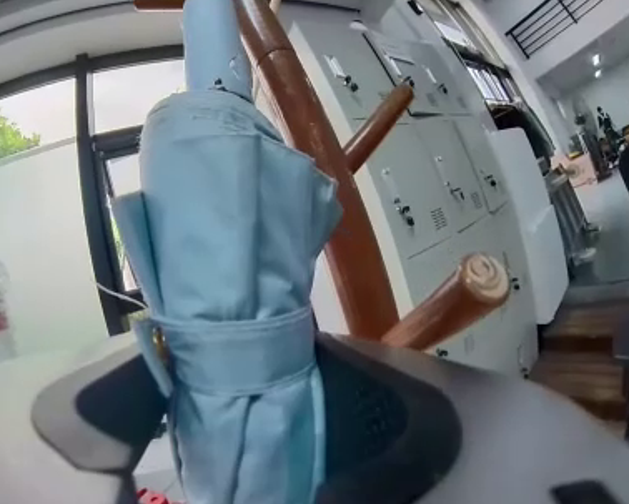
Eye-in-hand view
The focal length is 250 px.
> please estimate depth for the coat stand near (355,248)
0.151 metres
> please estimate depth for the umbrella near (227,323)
0.064 metres
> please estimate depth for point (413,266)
0.775 metres
